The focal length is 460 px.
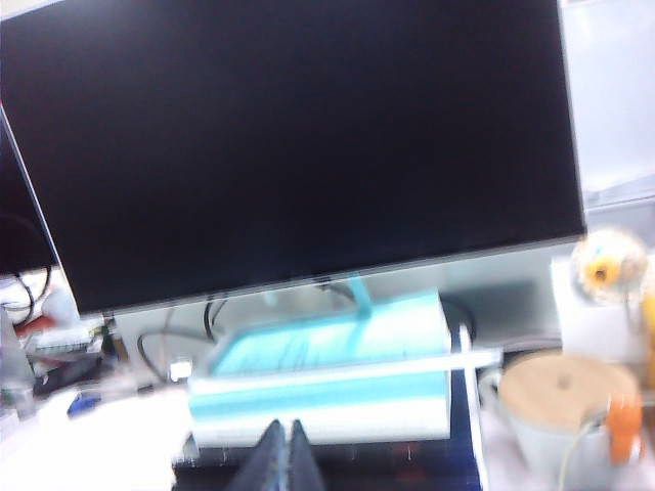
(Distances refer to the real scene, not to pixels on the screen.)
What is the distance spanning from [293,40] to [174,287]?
276 mm

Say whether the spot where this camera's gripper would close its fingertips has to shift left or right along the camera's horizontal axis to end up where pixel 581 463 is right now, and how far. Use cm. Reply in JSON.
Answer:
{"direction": "right", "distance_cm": 19.4}

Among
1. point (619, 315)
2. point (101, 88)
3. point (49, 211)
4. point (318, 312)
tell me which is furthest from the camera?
point (318, 312)

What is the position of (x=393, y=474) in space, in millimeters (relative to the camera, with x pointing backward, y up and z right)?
(-397, -196, 51)

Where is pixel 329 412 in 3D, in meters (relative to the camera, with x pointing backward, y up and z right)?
(-0.428, -0.155, -0.004)

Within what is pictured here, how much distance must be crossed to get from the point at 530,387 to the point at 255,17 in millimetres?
393

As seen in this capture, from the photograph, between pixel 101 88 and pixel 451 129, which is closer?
pixel 451 129

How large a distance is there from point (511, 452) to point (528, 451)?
5.3 cm

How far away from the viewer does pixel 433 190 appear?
42.2cm

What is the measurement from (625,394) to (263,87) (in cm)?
38.9

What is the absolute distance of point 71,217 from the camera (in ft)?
1.624

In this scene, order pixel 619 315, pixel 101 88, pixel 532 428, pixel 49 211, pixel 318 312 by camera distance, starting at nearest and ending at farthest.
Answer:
1. pixel 532 428
2. pixel 619 315
3. pixel 101 88
4. pixel 49 211
5. pixel 318 312

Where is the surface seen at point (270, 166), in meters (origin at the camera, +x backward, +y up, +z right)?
(-0.441, 0.074, -0.059)

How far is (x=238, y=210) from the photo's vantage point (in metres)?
0.459

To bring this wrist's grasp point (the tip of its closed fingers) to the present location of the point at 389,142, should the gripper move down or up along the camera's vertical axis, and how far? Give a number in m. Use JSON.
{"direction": "up", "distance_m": 0.128}

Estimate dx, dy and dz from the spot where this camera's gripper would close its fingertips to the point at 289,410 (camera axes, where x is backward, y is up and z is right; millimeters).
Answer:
(-342, -119, -33)

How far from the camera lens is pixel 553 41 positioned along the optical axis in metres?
0.376

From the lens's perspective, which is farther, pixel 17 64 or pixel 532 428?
pixel 17 64

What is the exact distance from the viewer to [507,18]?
1.236 feet

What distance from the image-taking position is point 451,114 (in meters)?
0.402

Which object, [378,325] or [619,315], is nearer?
[619,315]

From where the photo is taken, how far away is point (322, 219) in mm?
447

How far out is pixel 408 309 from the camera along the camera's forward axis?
0.544 m

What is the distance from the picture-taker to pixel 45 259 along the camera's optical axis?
834 millimetres

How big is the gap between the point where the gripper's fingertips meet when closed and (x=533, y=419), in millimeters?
326

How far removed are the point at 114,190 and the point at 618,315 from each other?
49.0 cm

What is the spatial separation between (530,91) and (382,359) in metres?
0.271
